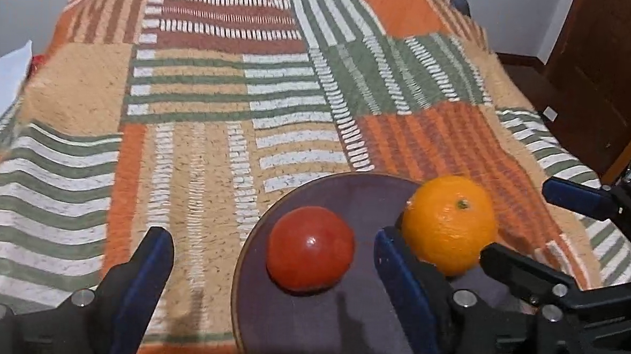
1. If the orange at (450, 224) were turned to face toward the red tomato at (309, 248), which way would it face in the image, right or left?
Left.
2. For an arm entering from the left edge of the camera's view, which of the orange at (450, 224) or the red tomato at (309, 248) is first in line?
The red tomato.
